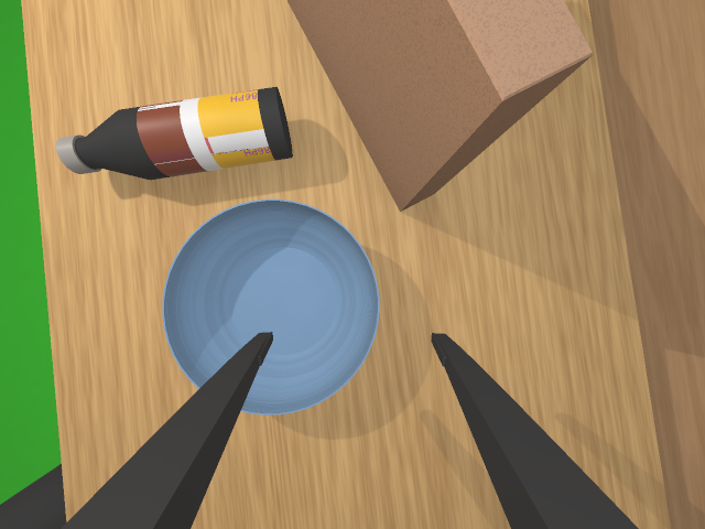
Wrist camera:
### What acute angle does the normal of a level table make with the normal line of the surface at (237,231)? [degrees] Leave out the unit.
49

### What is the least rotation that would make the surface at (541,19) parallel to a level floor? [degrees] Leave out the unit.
0

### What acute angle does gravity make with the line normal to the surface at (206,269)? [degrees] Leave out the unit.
47

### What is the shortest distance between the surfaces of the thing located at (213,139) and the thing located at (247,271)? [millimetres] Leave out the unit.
44

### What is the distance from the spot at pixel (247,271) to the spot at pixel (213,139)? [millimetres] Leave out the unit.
115

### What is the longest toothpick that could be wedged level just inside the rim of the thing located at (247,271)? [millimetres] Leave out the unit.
167

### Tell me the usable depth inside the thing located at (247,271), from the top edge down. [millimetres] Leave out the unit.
44

